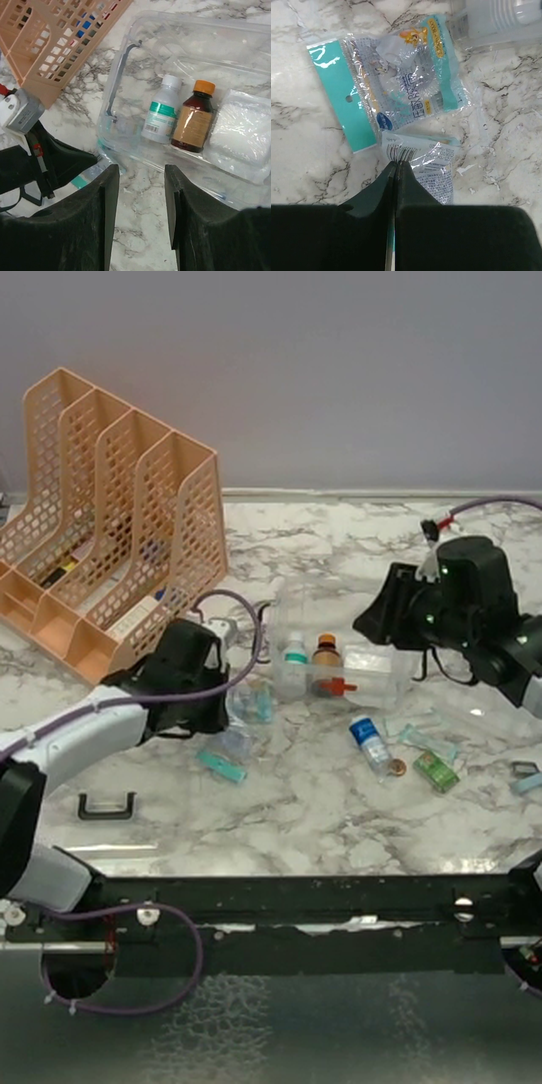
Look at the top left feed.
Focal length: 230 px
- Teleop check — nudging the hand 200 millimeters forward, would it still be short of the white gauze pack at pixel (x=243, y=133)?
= No
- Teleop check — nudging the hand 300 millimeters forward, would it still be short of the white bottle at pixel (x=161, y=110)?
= No
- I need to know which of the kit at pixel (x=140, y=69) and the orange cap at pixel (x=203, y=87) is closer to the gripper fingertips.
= orange cap
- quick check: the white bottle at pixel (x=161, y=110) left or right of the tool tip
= right
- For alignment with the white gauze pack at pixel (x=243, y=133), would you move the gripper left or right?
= right
